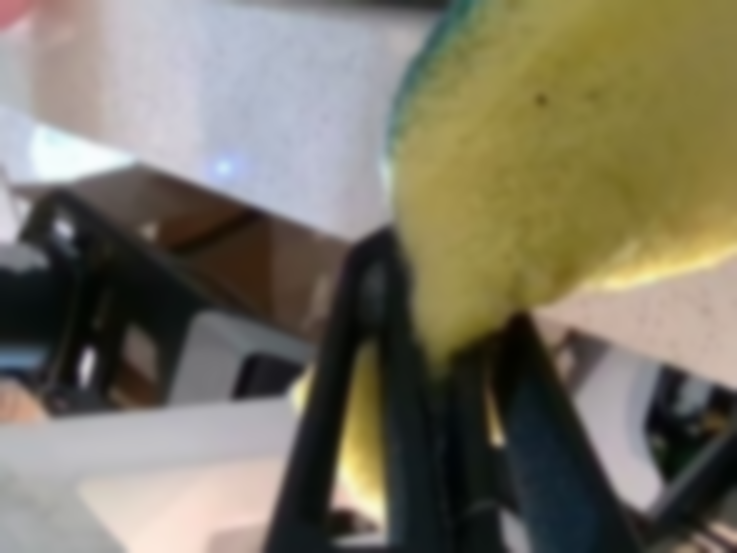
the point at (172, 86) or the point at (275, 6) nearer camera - the point at (275, 6)
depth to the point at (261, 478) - 41.9 cm
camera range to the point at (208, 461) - 39.5 cm
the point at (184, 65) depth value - 48.9 cm
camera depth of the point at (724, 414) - 105.1 cm
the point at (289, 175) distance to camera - 44.9 cm
